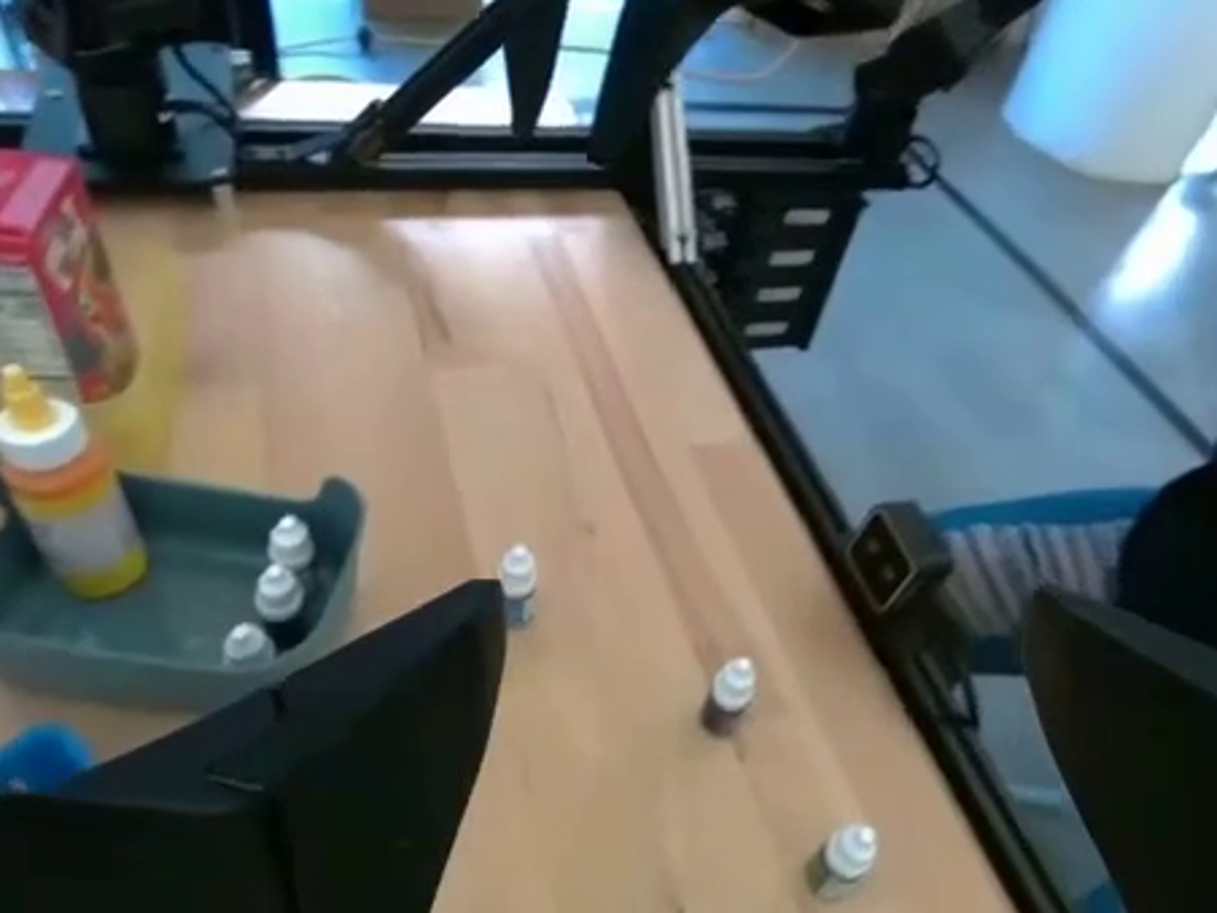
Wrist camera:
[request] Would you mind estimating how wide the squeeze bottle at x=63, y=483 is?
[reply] 1.6 in.
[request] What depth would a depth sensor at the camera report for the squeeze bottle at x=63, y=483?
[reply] 13.4 in.
